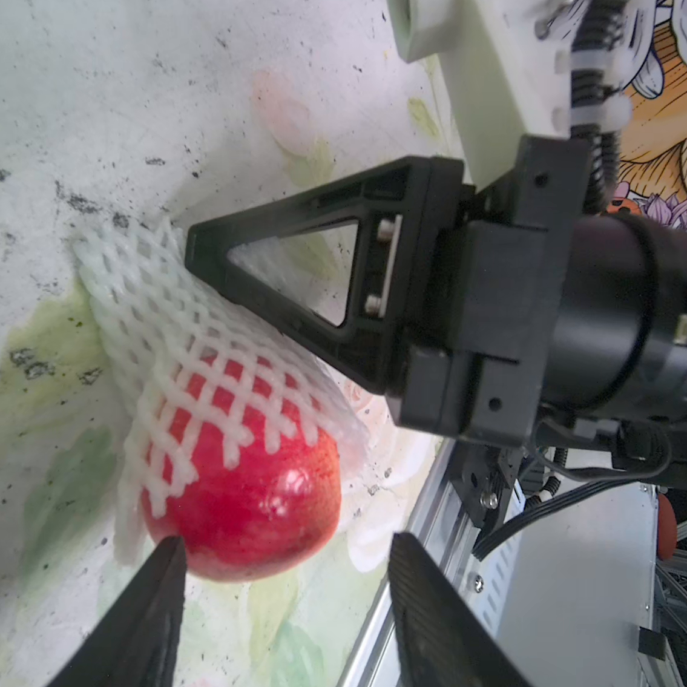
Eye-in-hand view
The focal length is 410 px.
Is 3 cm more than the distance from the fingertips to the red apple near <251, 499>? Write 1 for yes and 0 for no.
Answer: 1
